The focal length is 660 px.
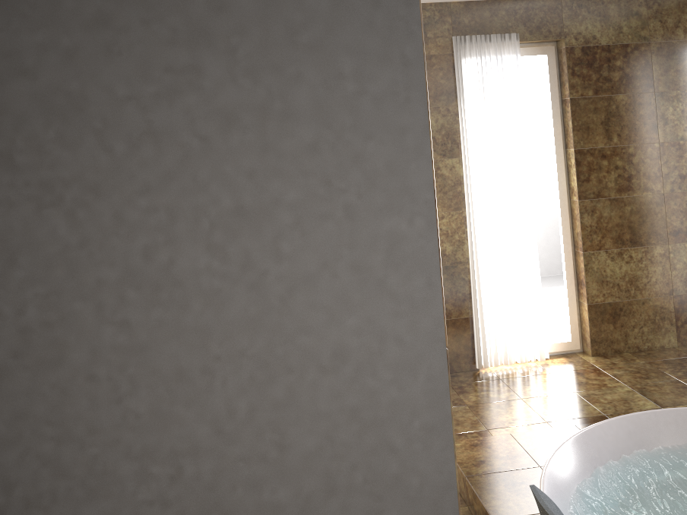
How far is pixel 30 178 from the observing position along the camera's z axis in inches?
19.1

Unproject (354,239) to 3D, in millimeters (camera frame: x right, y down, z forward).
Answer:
(9, -15, 525)

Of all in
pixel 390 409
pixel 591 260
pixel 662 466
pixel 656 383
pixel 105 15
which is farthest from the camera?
pixel 591 260

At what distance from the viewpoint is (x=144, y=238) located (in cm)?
50

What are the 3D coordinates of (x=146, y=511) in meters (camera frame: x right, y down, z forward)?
(-0.15, 0.18, 0.54)

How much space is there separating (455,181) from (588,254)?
1.07 m

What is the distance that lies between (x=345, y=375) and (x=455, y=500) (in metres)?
0.13

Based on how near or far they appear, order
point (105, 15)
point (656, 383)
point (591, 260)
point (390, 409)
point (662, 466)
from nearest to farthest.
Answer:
point (105, 15)
point (390, 409)
point (662, 466)
point (656, 383)
point (591, 260)

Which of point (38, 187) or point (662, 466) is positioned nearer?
point (38, 187)

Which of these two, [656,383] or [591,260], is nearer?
[656,383]

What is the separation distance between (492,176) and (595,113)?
2.88ft

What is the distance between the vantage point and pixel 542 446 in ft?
10.9

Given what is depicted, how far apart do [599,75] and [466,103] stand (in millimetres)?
997

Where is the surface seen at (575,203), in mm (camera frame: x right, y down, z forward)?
(1620, -382, 4645)

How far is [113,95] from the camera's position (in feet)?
1.58

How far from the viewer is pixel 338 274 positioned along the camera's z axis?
1.73 feet

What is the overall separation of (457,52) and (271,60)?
4.07m

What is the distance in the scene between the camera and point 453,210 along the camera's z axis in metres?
4.49

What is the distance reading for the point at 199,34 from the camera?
48cm

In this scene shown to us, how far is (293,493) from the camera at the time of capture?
0.55 m

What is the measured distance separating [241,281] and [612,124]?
4.58 meters

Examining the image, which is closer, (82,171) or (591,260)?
(82,171)

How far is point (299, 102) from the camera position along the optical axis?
50cm
